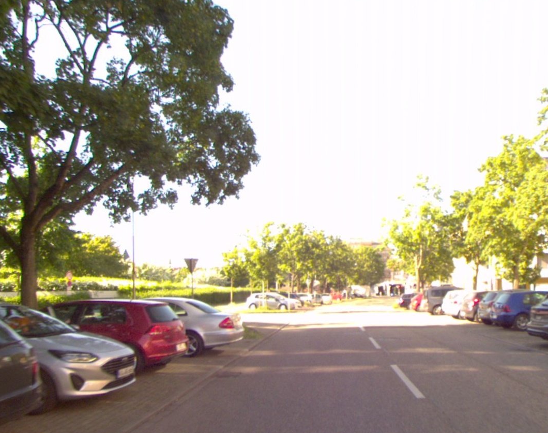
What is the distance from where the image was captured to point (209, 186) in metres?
17.6

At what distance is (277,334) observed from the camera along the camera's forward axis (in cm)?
1896

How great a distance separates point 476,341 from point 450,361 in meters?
4.77

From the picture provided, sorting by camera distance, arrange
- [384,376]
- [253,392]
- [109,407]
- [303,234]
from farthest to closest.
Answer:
[303,234] > [384,376] > [253,392] > [109,407]

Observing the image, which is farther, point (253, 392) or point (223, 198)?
point (223, 198)

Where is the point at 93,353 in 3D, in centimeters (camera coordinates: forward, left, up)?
(676, 249, -194)

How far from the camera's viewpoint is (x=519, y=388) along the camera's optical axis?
7.06 metres

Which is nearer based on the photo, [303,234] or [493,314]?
[493,314]

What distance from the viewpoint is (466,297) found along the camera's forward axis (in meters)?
21.3

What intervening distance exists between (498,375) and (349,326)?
13.0 m

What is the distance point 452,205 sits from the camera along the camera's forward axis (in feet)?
143

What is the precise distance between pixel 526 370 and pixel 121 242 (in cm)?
5879

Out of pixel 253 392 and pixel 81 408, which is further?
pixel 253 392

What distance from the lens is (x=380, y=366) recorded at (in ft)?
31.6

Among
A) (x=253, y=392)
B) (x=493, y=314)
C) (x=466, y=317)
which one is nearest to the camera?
(x=253, y=392)

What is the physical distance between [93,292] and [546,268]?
54688 mm

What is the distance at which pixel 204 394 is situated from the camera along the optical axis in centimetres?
789

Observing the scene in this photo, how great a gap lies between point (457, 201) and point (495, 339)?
97.4ft

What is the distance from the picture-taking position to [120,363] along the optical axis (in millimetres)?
6842

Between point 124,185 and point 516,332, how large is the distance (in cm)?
1531

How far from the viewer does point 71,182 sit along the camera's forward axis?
1521 centimetres

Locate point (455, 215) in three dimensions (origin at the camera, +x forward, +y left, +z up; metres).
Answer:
(41.46, -16.67, 0.10)

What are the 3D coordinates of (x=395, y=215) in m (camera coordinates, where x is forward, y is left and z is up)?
(44.40, -11.81, -0.02)
